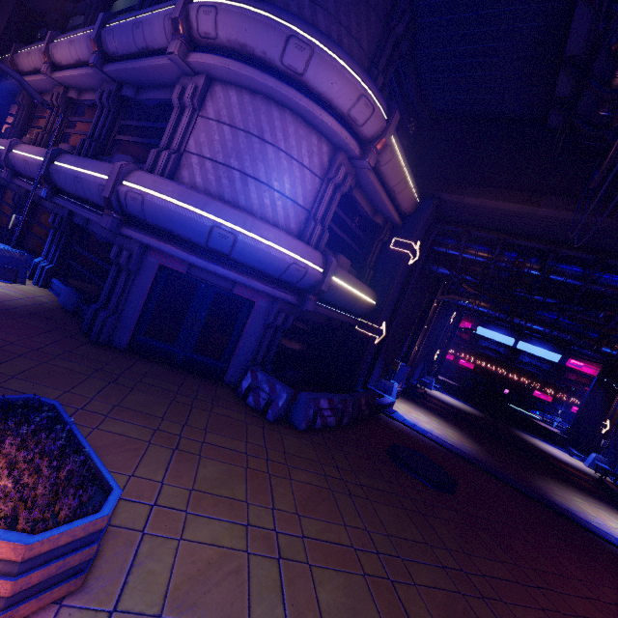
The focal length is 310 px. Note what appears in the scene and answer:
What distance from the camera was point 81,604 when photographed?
2.81 metres

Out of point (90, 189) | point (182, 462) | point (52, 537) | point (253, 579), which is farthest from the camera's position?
point (90, 189)

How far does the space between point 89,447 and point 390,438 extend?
918 centimetres

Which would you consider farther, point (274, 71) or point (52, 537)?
point (274, 71)

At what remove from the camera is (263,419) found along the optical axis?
797 centimetres

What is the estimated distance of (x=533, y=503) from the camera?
10.0 metres

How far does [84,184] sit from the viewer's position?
874 centimetres

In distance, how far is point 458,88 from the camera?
37.8 ft

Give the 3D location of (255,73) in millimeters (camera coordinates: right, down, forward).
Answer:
(-1279, -5612, 7375)

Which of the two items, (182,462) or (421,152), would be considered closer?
(182,462)

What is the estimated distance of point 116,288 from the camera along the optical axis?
27.8 feet

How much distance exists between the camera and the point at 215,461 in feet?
18.3

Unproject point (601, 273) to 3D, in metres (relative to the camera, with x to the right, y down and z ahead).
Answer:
(11.62, -1.40, 12.29)

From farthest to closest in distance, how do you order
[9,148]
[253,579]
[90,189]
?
[9,148]
[90,189]
[253,579]

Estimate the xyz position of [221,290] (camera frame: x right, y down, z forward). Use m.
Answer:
(-2.55, -0.55, 9.01)

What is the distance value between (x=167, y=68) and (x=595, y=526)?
62.7 feet

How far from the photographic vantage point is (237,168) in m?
8.05

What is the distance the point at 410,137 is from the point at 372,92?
5756 mm

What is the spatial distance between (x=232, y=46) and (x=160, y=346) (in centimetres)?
789

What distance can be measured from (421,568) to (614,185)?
1236 centimetres

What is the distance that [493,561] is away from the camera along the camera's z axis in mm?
6039

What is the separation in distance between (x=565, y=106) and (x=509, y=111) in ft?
6.32

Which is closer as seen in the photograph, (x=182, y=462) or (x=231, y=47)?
(x=182, y=462)
